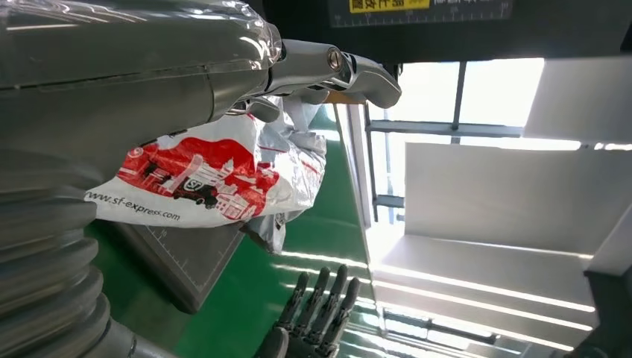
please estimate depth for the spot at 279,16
428 millimetres
